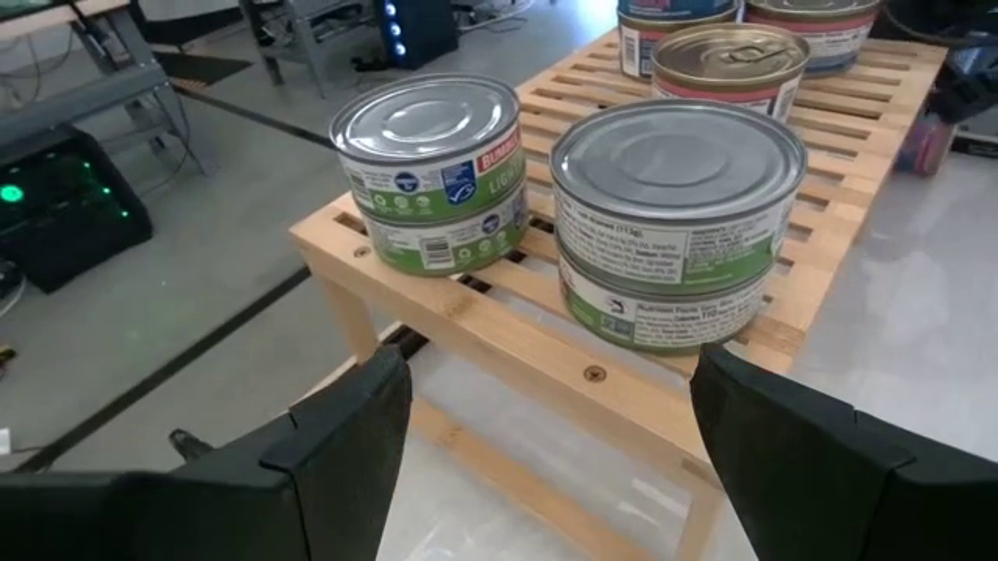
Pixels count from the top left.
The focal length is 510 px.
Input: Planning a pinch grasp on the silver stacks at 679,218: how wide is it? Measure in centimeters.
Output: 7.5 cm
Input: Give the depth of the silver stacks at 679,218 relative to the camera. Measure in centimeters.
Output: 14.9 cm
